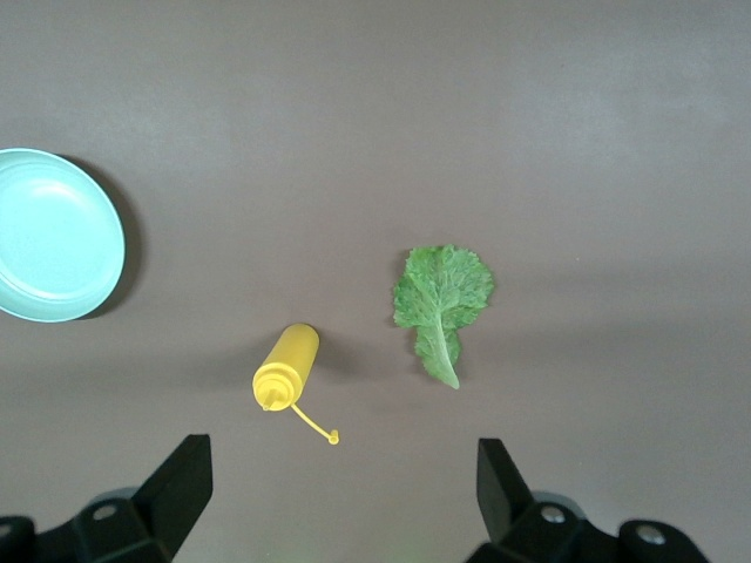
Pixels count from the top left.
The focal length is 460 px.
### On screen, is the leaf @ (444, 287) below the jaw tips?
No.

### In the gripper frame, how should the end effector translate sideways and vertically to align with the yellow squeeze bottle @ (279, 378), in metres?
The sideways and vertical offset from the gripper's axis to the yellow squeeze bottle @ (279, 378) is 0.078 m left and 0.058 m down.

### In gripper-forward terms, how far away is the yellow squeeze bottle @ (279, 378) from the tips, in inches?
Ignoring sideways offset, the yellow squeeze bottle @ (279, 378) is ahead of the fingertips along the approach axis by 9.9 in.

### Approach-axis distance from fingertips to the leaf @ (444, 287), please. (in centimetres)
The forward distance from the fingertips along the tool axis to the leaf @ (444, 287) is 37.4 cm.

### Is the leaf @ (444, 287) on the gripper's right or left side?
To line up with the leaf @ (444, 287), the gripper must shift right.

